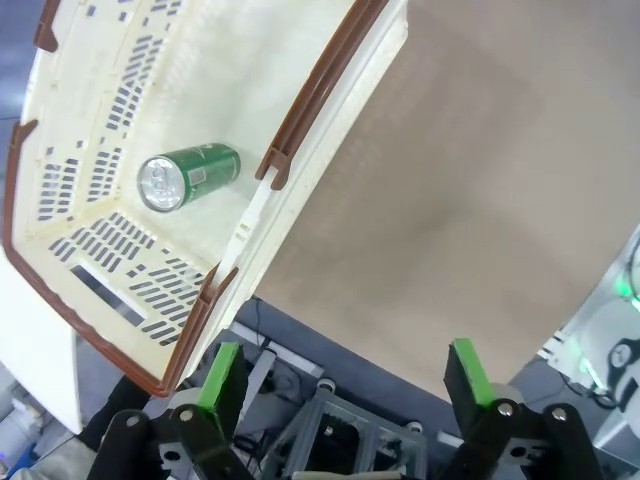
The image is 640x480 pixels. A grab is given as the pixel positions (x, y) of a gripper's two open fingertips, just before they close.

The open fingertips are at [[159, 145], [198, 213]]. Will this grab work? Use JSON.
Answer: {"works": true}

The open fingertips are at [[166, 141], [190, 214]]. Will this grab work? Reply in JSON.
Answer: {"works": true}

